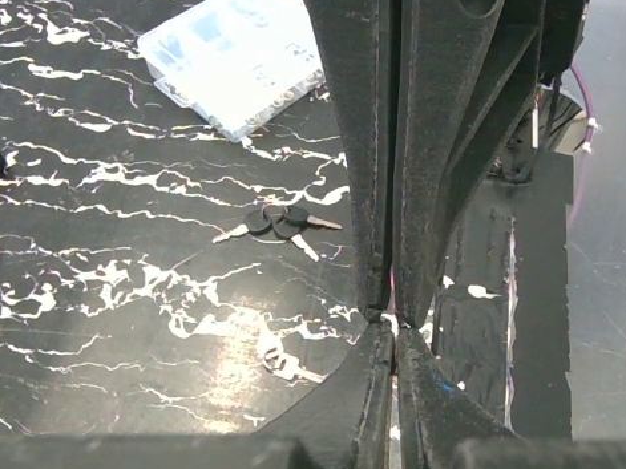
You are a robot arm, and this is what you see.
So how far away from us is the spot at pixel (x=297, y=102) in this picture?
~24 inches

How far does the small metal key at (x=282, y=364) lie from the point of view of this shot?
~18 inches

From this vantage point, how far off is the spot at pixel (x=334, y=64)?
~5 inches

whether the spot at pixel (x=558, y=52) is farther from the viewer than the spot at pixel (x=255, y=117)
No

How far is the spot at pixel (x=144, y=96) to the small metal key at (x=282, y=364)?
~12 inches

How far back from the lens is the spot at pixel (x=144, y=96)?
~24 inches

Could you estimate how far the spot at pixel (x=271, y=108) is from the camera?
~23 inches

